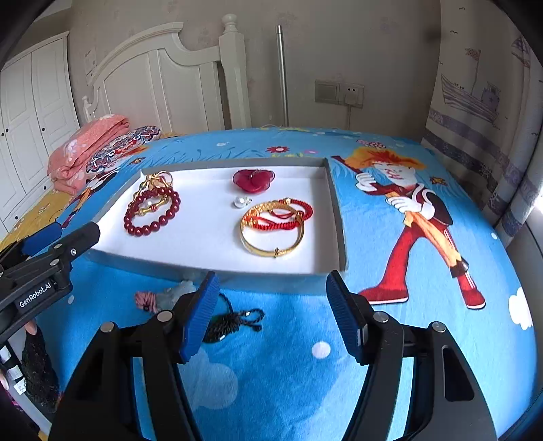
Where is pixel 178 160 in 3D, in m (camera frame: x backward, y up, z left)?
(-0.367, 0.126, 0.185)

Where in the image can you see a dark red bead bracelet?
(143, 229)

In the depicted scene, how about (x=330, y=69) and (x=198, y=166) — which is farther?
(x=330, y=69)

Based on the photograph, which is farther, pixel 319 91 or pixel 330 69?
pixel 319 91

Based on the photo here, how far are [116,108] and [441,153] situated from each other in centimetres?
159.7

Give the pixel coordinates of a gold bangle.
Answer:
(272, 244)

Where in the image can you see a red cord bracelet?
(275,220)

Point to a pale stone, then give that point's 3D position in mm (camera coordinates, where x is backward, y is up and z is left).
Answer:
(163,296), at (-142, -57, 86)

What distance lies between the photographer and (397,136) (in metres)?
0.613

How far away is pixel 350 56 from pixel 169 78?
2.512 ft

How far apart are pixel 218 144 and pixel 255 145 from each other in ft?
0.274

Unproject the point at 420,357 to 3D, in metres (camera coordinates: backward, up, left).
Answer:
(-0.052, -0.050, -0.056)

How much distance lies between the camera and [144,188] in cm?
25.3

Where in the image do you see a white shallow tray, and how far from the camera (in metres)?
(334, 210), 0.189 metres

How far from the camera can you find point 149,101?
0.807m

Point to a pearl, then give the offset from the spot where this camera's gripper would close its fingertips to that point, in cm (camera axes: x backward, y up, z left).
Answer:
(240,203), offset (-10.4, 6.1, 3.8)

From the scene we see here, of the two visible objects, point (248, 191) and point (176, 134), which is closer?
point (248, 191)

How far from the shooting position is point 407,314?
0.126 m

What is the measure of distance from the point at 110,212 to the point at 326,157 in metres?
0.341

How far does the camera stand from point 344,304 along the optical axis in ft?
0.276

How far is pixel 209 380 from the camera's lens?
105 mm

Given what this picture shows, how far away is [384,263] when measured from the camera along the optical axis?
165 mm

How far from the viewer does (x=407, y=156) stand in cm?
33.1
